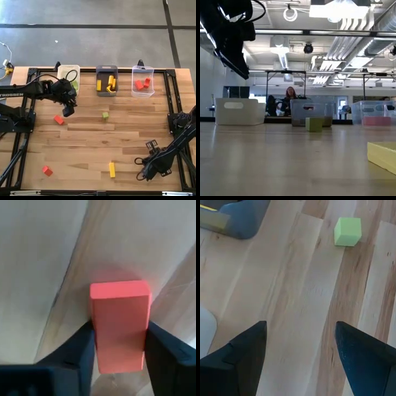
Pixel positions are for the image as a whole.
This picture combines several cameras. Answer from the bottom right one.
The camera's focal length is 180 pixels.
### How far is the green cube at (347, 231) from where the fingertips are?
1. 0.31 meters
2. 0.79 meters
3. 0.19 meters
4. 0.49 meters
3

